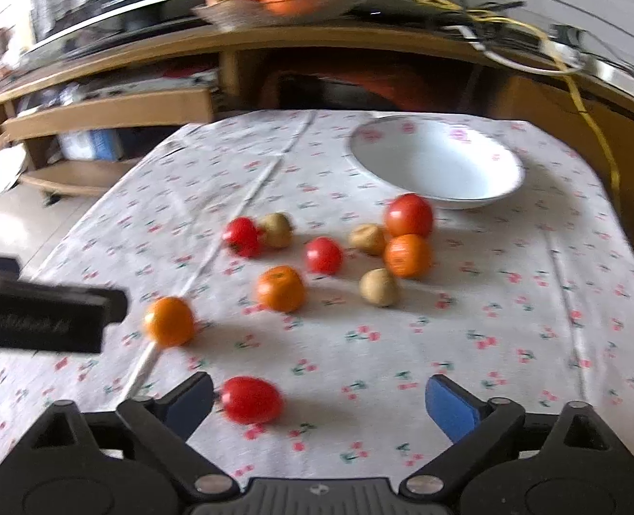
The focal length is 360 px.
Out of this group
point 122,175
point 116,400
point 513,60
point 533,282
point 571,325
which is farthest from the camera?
point 122,175

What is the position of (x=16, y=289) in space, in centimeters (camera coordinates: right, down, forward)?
(-9.9, 0.7, 8.7)

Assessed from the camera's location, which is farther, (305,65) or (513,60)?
(305,65)

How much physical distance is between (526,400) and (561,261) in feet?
0.494

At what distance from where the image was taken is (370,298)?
23.7 centimetres

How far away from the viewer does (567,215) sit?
0.317m

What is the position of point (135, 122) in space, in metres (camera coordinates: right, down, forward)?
(-0.307, -0.239, 0.529)

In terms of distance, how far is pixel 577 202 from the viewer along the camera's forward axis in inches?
13.12

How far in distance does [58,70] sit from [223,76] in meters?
0.382

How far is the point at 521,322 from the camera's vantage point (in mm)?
226

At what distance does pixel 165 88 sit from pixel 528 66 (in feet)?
1.803

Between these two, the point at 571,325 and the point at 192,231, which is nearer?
the point at 571,325

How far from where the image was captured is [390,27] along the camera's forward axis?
41.1 centimetres

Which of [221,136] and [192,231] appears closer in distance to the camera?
[192,231]

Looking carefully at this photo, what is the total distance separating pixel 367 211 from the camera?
325 millimetres

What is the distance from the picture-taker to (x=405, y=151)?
0.389 m

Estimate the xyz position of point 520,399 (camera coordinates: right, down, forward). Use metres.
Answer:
(0.128, 0.085, 0.185)

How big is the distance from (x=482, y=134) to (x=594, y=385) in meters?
0.304

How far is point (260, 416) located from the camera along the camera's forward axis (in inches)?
6.81

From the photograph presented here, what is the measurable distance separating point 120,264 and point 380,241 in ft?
0.726

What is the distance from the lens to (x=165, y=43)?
1.414 feet

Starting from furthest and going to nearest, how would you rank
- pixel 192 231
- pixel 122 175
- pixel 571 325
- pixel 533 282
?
pixel 122 175 > pixel 192 231 > pixel 533 282 > pixel 571 325

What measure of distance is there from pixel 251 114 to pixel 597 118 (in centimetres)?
50.7
